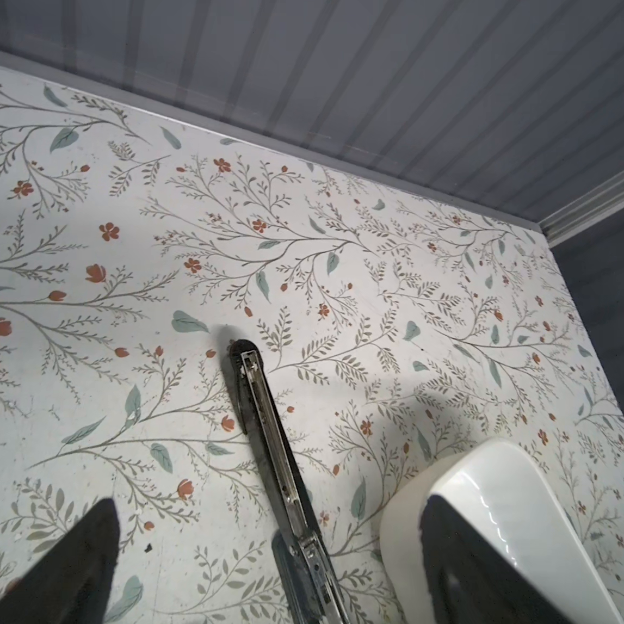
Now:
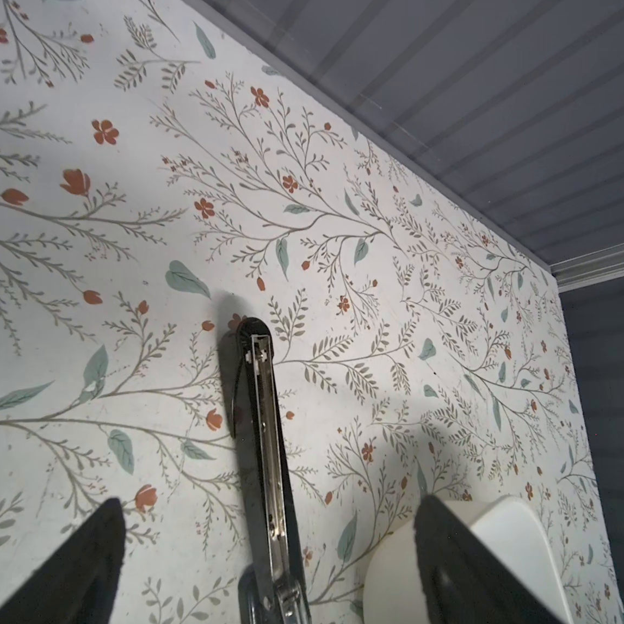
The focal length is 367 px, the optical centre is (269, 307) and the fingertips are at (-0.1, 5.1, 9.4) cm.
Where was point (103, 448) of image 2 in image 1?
[147, 458]
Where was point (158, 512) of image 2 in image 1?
[196, 498]
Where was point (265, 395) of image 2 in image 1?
[262, 397]
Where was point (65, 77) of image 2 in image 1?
[75, 201]
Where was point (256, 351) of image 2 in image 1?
[247, 364]
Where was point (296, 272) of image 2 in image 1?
[276, 294]
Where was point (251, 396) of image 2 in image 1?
[251, 400]
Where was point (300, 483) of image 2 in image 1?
[308, 461]
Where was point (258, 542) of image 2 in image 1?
[279, 511]
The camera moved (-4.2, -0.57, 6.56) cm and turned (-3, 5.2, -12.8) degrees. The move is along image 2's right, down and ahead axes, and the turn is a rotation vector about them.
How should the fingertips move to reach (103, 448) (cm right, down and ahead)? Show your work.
Same point in image 1: (147, 458)
Lens distortion: small, but non-square pixels can throw off triangulation
Depth: about 18.9 cm
Right of the camera: about -8.6 cm
Down from the camera: about 6.8 cm
From the fingertips = (right, down, depth) - fingertips = (-8.6, 6.8, 18.9) - (-0.1, 5.1, 9.4) = (-8.5, 1.7, 9.5) cm
Between the fingers? no
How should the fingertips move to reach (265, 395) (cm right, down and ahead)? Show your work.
Same point in image 1: (262, 397)
Lens distortion: small
Corrected for the turn = (262, 397) rotated by (3, -5.2, 12.8) degrees = (211, 370)
Disparity in x = 211 - 265 = -54 px
Pixels from centre = 211 - 269 = -58 px
Depth = (focal length * move right - pixels from centre * move ahead) / disparity = (367 * (-4.2) - (-58) * 6.56) / (-54) = (-1541.4 - (-380.48)) / (-54) = -1160.92 / (-54) = 21.5 cm
Right of the camera: about -0.2 cm
Down from the camera: about 4.8 cm
From the fingertips = (right, down, depth) - fingertips = (-0.2, 4.8, 21.5) - (-0.1, 5.1, 9.4) = (-0.1, -0.3, 12.1) cm
Between the fingers? no
